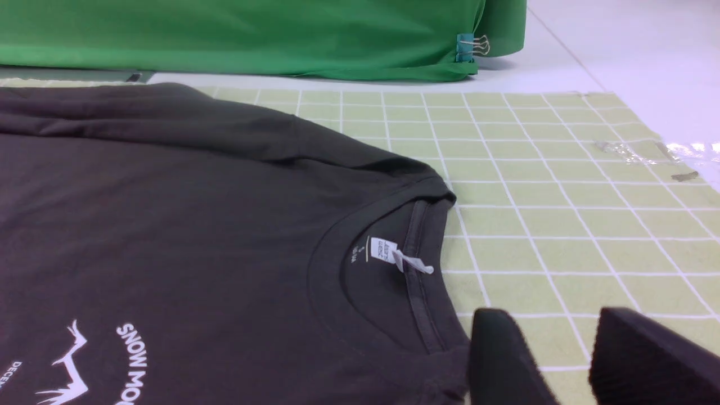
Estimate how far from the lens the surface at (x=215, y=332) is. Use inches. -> roughly 12.1 inches
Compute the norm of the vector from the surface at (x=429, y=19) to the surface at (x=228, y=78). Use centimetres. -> roughly 25.2 centimetres
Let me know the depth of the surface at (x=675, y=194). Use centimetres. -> roughly 44.5 centimetres
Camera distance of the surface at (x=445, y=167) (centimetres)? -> roughly 46.8 centimetres
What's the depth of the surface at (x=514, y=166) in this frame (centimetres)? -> roughly 47.4 centimetres
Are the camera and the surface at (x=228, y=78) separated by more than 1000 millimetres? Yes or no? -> no
